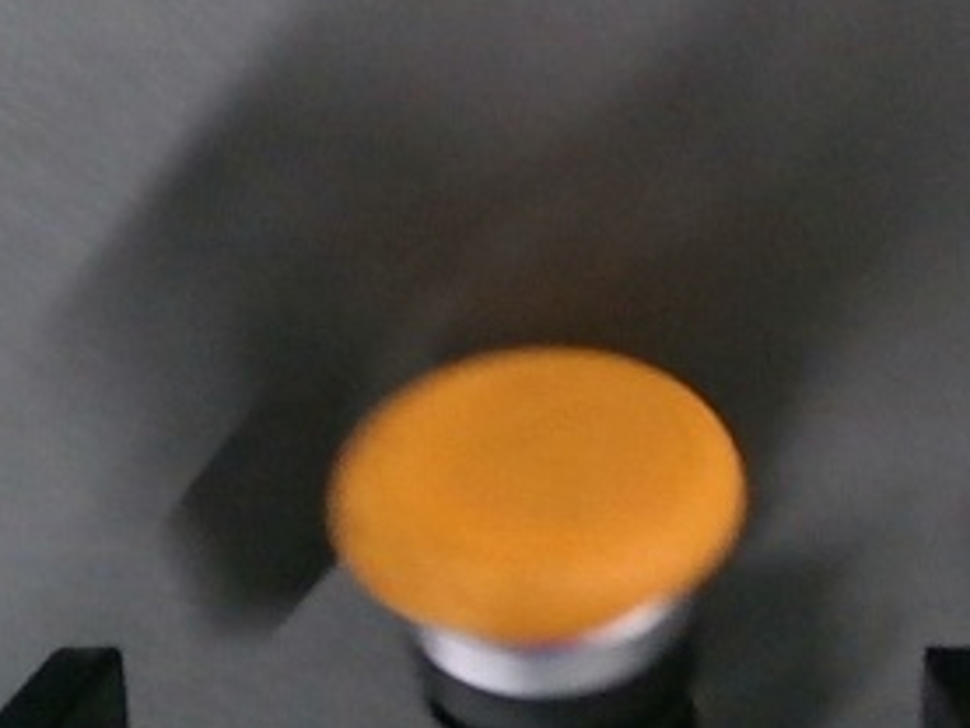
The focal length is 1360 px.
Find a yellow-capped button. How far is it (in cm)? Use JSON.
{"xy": [527, 495], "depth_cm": 12.2}
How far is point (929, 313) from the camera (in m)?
0.143
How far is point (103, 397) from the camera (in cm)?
14.1
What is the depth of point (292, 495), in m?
0.149
